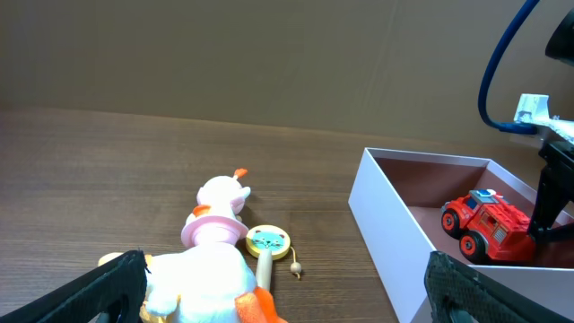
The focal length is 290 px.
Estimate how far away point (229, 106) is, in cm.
60.3
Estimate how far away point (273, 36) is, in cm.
54.0
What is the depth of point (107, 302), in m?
0.075
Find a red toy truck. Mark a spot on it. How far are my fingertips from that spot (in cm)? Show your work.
Where the fingertips would meet: at (284, 265), depth ≈ 9.5 cm
Red toy truck: at (482, 221), depth ≈ 34.4 cm
Ahead = object depth − fingertip depth = 34.4 − 9.5 = 24.9 cm
Right of the fingertips ≈ 23.4 cm
Down from the fingertips ≈ 3.7 cm
Straight-line distance = √(ahead² + right² + down²) = √(24.9² + 23.4² + 3.7²) = 34.4 cm
